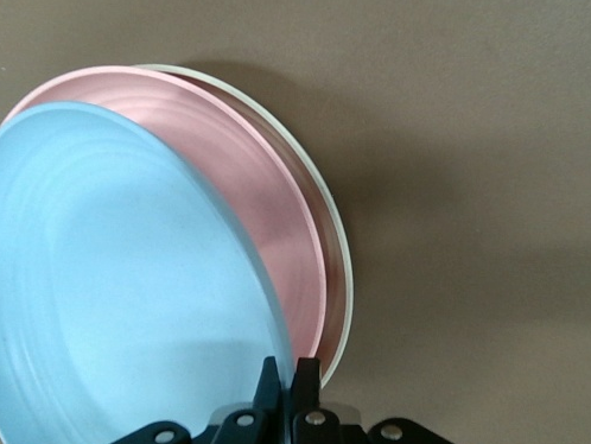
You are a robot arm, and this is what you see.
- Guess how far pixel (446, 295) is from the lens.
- Roughly 21.7 cm.
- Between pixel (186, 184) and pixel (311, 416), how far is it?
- Straight line: 10.9 cm.
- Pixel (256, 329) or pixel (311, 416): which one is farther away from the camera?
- pixel (256, 329)
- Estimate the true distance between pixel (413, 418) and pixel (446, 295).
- About 7.0 cm apart.
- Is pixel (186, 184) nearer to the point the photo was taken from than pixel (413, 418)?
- Yep.
